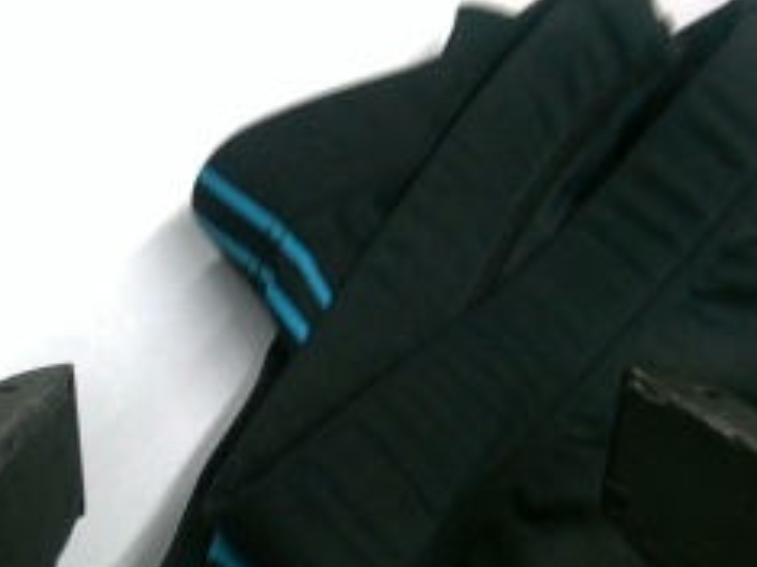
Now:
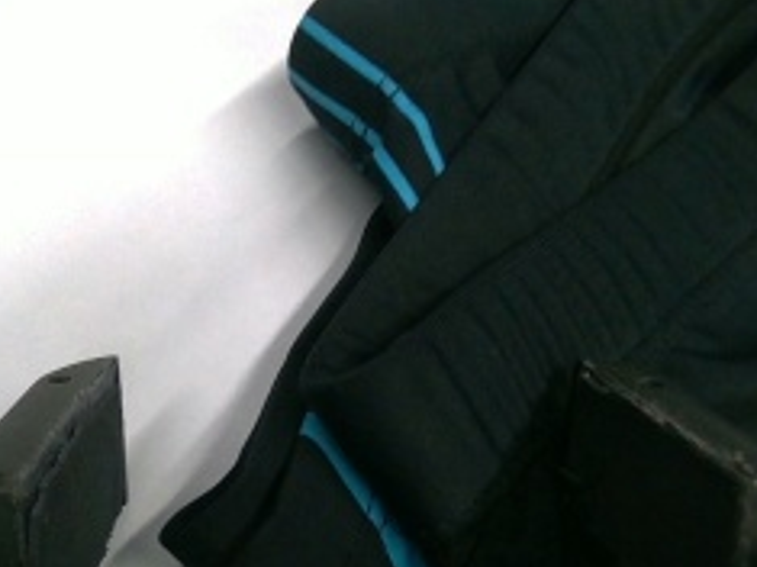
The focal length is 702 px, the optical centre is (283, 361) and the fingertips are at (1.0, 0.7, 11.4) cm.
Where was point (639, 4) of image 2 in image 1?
[501, 138]
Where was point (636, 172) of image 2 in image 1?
[510, 286]
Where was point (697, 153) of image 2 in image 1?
[563, 266]
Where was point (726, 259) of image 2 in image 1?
[598, 357]
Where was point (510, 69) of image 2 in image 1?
[388, 204]
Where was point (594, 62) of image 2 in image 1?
[465, 192]
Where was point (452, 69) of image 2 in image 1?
[333, 211]
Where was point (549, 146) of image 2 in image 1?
[427, 270]
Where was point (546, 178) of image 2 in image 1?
[426, 299]
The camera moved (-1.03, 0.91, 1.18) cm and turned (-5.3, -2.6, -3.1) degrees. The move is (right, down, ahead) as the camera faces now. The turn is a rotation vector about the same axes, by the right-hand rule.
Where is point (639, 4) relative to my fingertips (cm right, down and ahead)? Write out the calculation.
Match in image 1: (501, 138)
Lens distortion: small
Corrected for the turn = (501, 138) rotated by (5.3, 2.6, 3.1) degrees = (559, 74)
Shift in x = 559 − 639 = -80 px
Pixels from centre = 559 − 283 = 276 px
Depth = (focal length × move right − pixels from centre × move ahead) / shift = (702 × (-1.03) − 276 × 1.18) / (-80) = (-723.06 − 325.68) / (-80) = -1048.74 / (-80) = 13.1 cm
Right of the camera = (x − centre x) × depth / focal length = (639 − 283) × 13.1 / 702 = 6.6 cm
Down from the camera = (y − centre y) × depth / focal length = (4 − 361) × 13.1 / 702 = -6.7 cm
From the fingertips = (right, down, depth) − fingertips = (6.6, -6.7, 13.1) − (1.0, 0.7, 11.4) = (5.6, -7.4, 1.7) cm
Is that point where the fingertips would close? no
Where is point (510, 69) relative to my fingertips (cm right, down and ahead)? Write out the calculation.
Match in image 1: (388, 204)
Lens distortion: small
Corrected for the turn = (388, 204) rotated by (5.3, 2.6, 3.1) degrees = (434, 140)
Shift in x = 434 − 510 = -76 px
Pixels from centre = 434 − 283 = 151 px
Depth = (focal length × move right − pixels from centre × move ahead) / shift = (702 × (-1.03) − 151 × 1.18) / (-76) = (-723.06 − 178.18) / (-76) = -901.24 / (-76) = 11.9 cm
Right of the camera = (x − centre x) × depth / focal length = (510 − 283) × 11.9 / 702 = 3.8 cm
Down from the camera = (y − centre y) × depth / focal length = (69 − 361) × 11.9 / 702 = -4.9 cm
From the fingertips = (right, down, depth) − fingertips = (3.8, -4.9, 11.9) − (1.0, 0.7, 11.4) = (2.8, -5.6, 0.5) cm
Is that point where the fingertips would close? no
